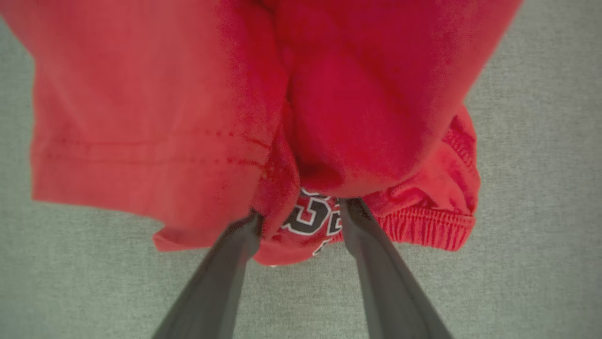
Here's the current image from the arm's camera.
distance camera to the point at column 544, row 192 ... 0.100 m
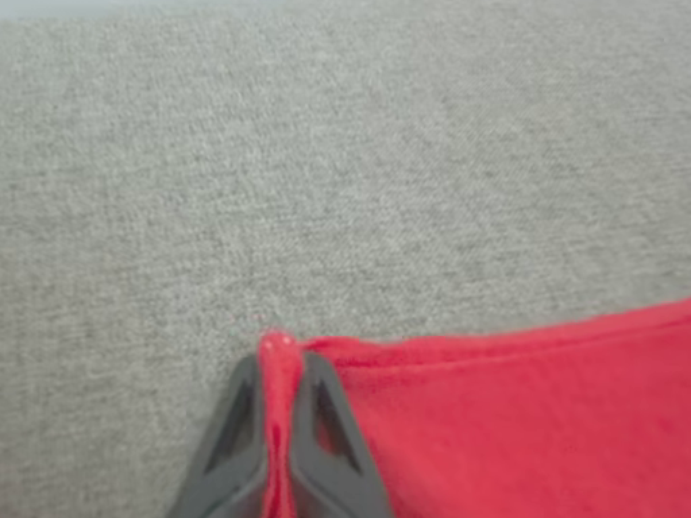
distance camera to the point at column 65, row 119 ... 0.129 m
